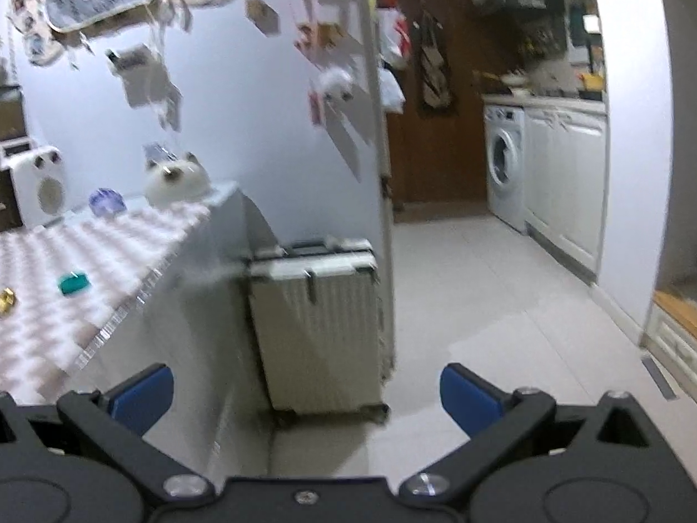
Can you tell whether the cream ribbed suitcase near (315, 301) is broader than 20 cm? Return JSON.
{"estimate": true}
